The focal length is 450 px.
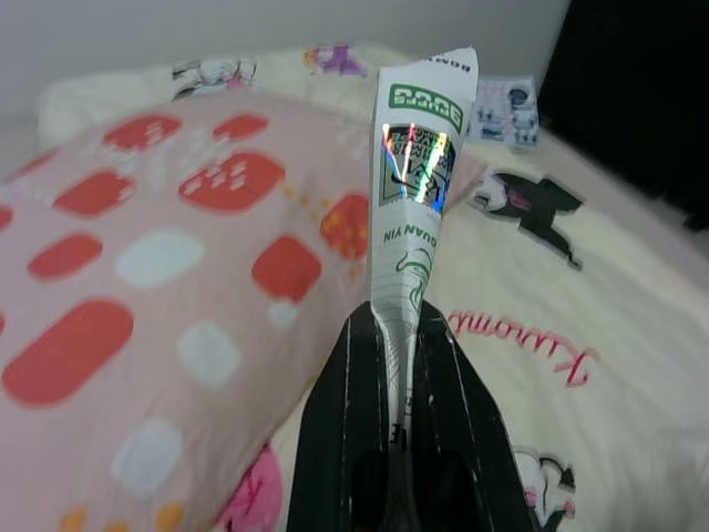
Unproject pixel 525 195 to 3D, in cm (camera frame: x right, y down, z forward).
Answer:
(22.6, -10.0, 62.3)

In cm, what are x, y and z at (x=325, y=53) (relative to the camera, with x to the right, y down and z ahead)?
(-6.3, -40.2, 85.5)

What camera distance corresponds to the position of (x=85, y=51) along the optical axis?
82.6cm

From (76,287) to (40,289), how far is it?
0.077ft

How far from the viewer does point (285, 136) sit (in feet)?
1.536

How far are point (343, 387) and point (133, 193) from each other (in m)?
0.371

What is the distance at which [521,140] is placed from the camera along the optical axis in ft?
2.594

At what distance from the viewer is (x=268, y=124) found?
0.479 meters

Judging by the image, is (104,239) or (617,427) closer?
(104,239)

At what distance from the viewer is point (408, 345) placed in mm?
89

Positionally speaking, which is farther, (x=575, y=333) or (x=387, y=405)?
(x=575, y=333)

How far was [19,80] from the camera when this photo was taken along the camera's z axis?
0.816 meters

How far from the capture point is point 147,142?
439 millimetres

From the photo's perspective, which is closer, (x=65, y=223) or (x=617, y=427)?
(x=65, y=223)

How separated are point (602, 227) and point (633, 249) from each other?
46 mm

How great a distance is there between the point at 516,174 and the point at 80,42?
30.95 inches

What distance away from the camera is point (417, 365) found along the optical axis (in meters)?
0.084

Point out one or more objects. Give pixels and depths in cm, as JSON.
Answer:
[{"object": "squeezed tube", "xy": [420, 194], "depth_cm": 10.9}]
